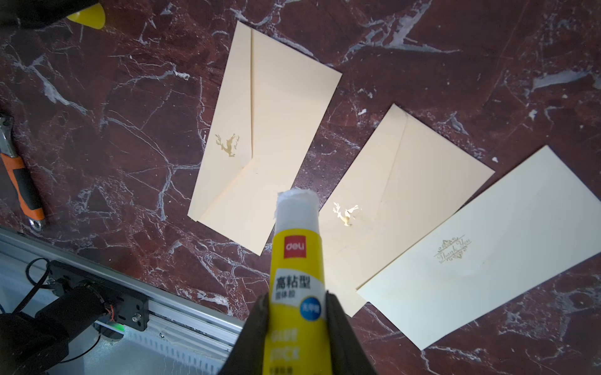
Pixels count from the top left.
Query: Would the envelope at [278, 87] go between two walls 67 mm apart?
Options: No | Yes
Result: No
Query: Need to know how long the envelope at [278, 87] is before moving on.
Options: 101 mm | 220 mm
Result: 220 mm
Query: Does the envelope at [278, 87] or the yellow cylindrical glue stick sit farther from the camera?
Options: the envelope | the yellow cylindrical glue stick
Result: the envelope
